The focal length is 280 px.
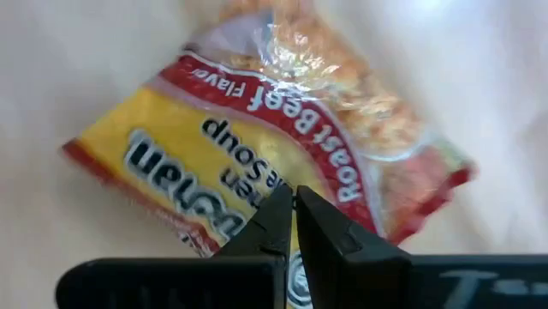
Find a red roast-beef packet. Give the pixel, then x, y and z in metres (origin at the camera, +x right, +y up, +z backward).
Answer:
[258,146], at (-0.006, 0.003, -0.116)

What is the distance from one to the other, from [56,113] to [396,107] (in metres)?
0.16

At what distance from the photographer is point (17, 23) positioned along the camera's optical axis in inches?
4.68

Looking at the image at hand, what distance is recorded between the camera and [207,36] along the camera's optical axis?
0.12 m

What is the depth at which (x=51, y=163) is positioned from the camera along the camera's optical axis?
12.6 cm

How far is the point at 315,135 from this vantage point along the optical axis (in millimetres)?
121

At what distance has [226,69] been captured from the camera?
0.12 m

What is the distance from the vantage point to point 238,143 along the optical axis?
0.376 feet

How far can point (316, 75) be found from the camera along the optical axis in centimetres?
12.5

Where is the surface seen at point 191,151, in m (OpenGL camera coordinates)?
(-0.032, 0.001, -0.112)

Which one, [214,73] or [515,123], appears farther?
[515,123]

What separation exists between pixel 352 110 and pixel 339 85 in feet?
0.04

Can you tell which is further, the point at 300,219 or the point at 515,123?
the point at 515,123

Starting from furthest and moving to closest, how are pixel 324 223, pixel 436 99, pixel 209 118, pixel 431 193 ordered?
pixel 436 99 > pixel 431 193 > pixel 209 118 > pixel 324 223

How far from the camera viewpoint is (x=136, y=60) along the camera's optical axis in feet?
0.42

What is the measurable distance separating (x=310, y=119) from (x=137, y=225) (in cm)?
9.6

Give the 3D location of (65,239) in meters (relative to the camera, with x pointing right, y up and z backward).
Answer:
(-0.097, -0.040, -0.130)

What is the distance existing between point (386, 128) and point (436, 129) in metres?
0.05
